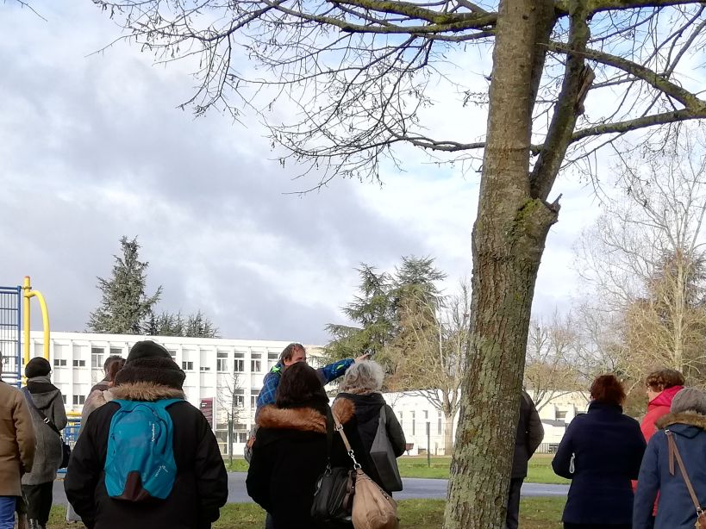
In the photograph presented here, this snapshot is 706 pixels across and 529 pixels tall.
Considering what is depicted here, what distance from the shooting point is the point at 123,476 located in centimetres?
498

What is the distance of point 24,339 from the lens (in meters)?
17.6

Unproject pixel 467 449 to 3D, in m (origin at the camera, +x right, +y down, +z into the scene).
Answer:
(0.55, 0.91, 5.50)

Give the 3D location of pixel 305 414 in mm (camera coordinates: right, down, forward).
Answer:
(-263, 829, 6062)

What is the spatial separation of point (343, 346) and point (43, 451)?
2186 inches

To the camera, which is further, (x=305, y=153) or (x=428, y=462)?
(x=428, y=462)

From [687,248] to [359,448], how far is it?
86.7 ft

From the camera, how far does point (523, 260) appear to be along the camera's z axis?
5.57 m

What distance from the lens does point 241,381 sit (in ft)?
229

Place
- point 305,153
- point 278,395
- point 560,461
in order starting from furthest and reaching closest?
1. point 305,153
2. point 560,461
3. point 278,395

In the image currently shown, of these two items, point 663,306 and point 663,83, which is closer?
point 663,83

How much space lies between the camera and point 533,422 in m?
9.76

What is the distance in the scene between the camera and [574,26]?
23.8ft

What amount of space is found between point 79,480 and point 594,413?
13.8 ft

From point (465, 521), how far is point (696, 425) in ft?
7.98

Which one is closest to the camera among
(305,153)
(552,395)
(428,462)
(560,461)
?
(560,461)

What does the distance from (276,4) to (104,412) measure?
4.37 meters

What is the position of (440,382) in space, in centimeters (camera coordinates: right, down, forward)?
(385, 536, 5045)

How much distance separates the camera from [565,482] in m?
31.5

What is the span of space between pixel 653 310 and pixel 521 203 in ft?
96.0

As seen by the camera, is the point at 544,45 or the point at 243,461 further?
the point at 243,461

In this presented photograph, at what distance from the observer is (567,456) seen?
7887mm

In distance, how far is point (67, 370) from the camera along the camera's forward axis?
161 feet
